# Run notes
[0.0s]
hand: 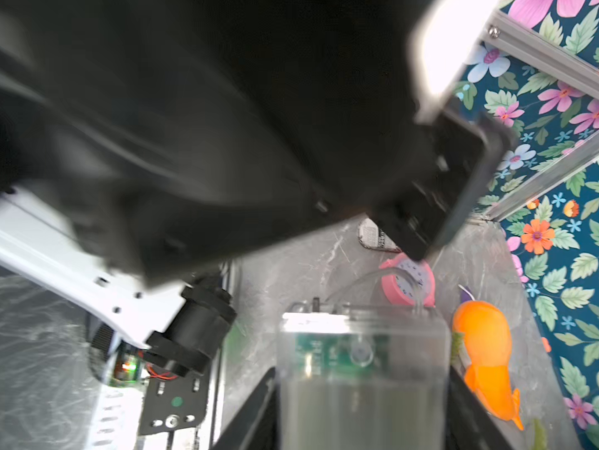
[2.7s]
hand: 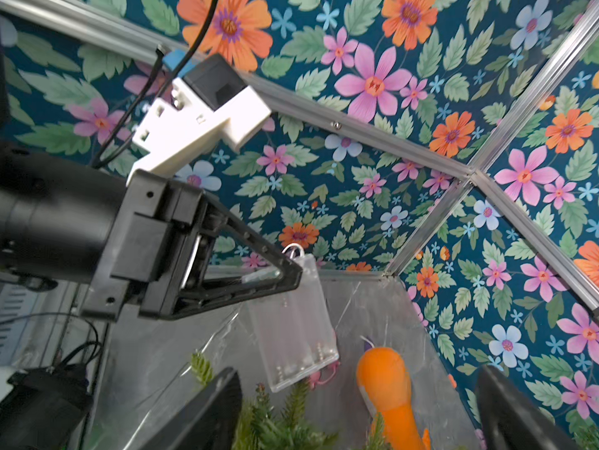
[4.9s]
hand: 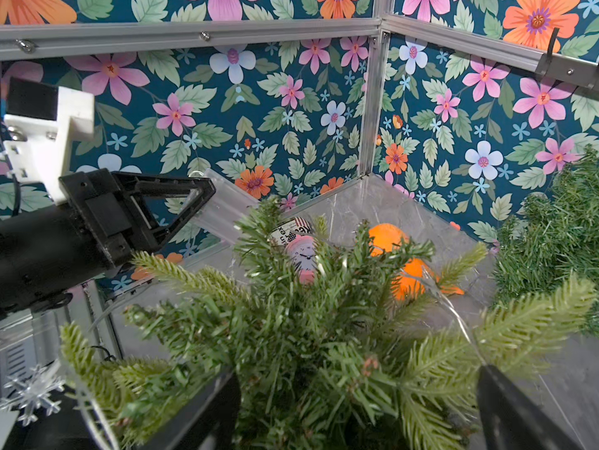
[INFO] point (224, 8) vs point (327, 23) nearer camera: Point (224, 8)
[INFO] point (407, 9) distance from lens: 612 mm
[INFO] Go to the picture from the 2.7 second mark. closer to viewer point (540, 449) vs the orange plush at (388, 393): Point (540, 449)
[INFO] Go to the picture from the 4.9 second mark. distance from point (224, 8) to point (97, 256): 460 mm
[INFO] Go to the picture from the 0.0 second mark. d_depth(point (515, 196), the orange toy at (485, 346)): 214 mm
